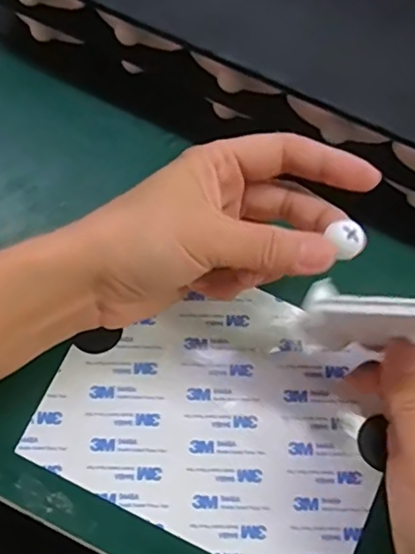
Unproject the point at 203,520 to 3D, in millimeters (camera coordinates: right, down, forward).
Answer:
(-2, 122, 290)

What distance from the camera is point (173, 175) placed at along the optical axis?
10.94 inches

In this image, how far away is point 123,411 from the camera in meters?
0.30

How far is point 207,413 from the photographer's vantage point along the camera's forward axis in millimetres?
310

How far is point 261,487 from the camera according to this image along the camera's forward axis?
0.981ft

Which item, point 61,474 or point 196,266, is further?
point 61,474

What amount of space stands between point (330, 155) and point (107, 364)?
150 millimetres

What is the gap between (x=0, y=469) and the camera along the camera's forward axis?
288mm

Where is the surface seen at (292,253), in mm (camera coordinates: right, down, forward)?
(35, -9, 262)

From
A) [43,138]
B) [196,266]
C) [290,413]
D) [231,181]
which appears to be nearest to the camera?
[196,266]

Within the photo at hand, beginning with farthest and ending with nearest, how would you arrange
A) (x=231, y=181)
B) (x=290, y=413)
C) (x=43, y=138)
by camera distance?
(x=43, y=138)
(x=290, y=413)
(x=231, y=181)

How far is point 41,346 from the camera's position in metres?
0.28

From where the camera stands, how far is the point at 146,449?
300mm

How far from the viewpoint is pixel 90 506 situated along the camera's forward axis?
28.6 cm

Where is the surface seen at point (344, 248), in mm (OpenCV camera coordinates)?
(57, -11, 264)

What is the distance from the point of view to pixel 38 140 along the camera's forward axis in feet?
1.18

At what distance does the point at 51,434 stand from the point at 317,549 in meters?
0.15

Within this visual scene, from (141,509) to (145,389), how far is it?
61 mm

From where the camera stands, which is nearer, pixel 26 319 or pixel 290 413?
pixel 26 319

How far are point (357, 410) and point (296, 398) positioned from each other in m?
0.03

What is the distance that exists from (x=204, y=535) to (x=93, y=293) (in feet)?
0.44

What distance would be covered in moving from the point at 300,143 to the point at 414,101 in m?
0.08

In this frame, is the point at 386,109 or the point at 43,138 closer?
the point at 386,109
